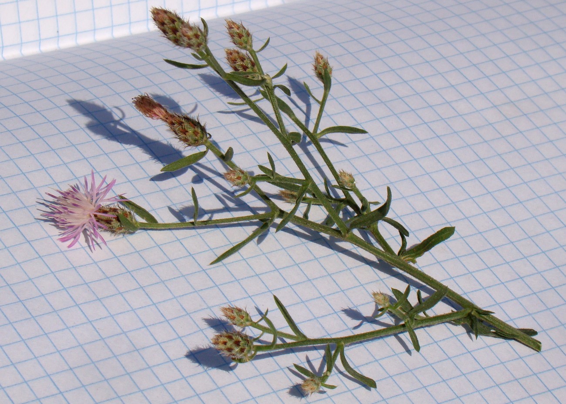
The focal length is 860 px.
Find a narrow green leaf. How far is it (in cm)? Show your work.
Location: (243, 242)
Endpoints: (210, 264), (272, 221)
Span in pixels = sqrt((272 - 210)**2 + (264 - 221)**2) = 75 px
Actual span ~ 1.6 cm
Depth = focal length * actual span / span in pixels = 860 * 1.6 / 75 = 18.3 cm
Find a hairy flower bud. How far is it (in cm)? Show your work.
Location: (179, 29)
Endpoints: (151, 11), (205, 47)
Span in pixels = sqrt((205 - 151)**2 + (47 - 11)**2) = 65 px
Actual span ~ 1.2 cm
Depth = focal length * actual span / span in pixels = 860 * 1.2 / 65 = 15.9 cm
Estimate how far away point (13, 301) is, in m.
0.193
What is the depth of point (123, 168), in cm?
21.3
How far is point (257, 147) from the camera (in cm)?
22.1
